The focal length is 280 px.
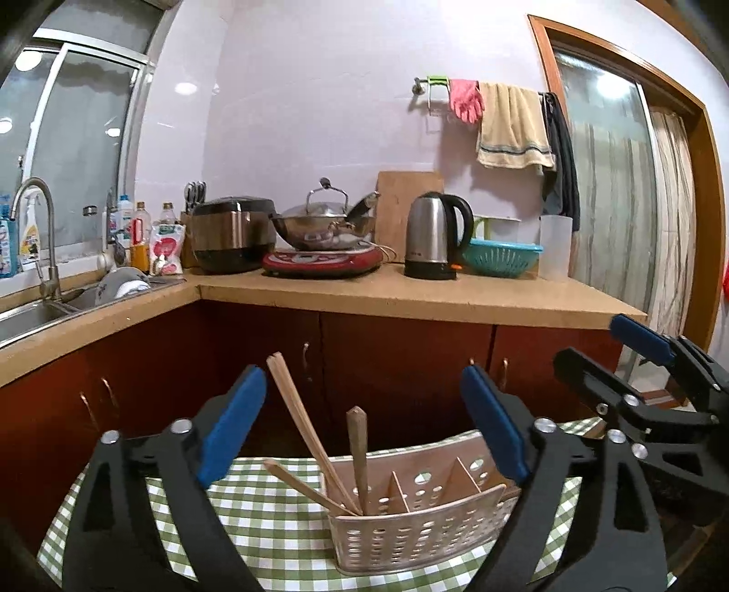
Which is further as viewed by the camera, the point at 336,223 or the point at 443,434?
the point at 336,223

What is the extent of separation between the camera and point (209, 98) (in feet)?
3.628

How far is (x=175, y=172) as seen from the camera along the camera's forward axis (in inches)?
40.95

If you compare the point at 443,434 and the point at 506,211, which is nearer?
the point at 443,434

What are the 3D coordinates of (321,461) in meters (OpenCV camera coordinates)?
(-0.033, 0.127, 0.185)

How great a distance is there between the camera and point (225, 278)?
732mm

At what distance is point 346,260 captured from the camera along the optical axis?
704 millimetres

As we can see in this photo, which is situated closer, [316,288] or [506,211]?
[316,288]

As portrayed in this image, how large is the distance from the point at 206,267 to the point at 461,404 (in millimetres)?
809

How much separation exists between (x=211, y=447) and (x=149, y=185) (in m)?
1.345

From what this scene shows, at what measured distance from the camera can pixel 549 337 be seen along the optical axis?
1.606 feet

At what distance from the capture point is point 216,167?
3.925ft

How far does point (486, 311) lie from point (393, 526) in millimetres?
428

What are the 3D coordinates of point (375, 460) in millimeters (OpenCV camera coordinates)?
(8, 136, 202)

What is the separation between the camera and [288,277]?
0.733 metres

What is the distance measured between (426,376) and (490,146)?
837mm

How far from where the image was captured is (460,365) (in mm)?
550
